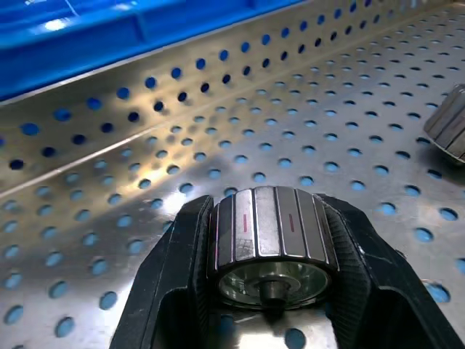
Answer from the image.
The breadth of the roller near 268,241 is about 0.033 meters.
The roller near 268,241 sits 0.070 meters from the camera.
